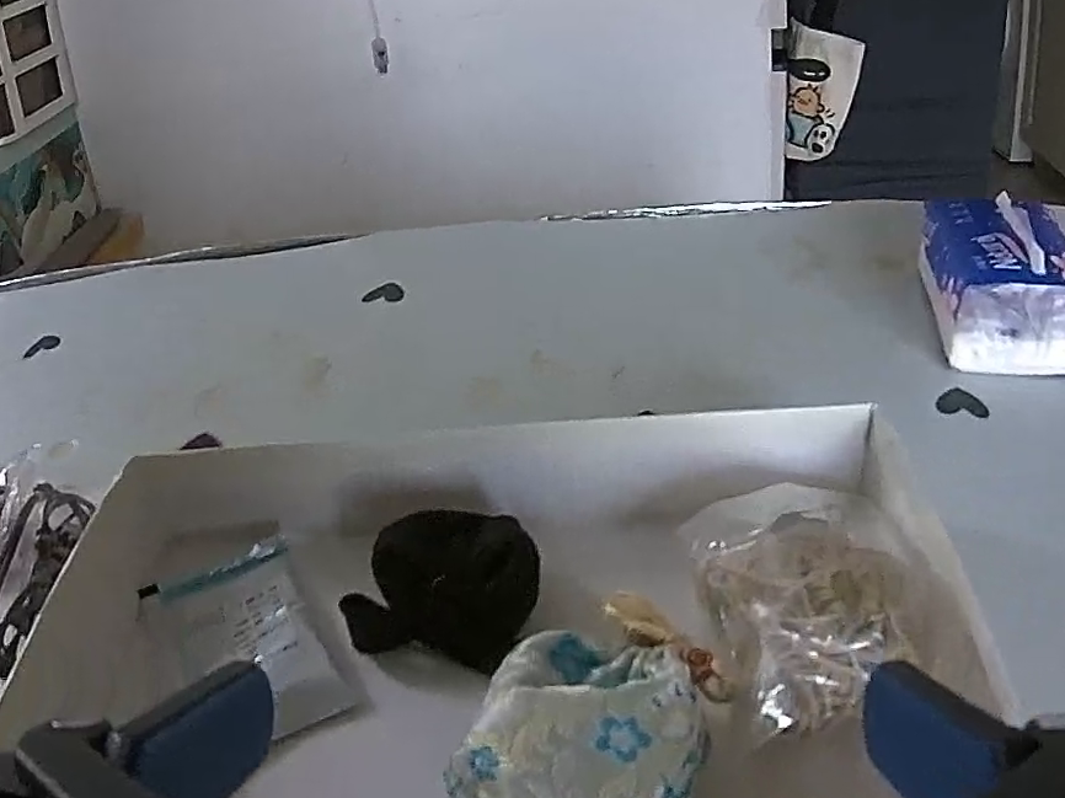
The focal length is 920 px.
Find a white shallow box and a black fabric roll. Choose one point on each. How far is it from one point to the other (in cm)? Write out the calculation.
White shallow box: at (508, 442), depth ≈ 36.4 cm
Black fabric roll: at (453, 574), depth ≈ 31.9 cm
Gap across the image ≈ 5.0 cm
Depth gap = 36.4 − 31.9 = 4.5 cm
Total distance = √(gap across the image² + depth gap²) = √(5.0² + 4.5²) = 6.7 cm
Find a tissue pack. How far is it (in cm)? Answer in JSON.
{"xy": [1006, 304], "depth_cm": 42.8}
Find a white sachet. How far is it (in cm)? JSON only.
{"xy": [262, 636], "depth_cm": 33.4}
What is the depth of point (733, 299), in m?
0.534
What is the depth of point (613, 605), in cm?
29.3
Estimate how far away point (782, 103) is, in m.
1.391
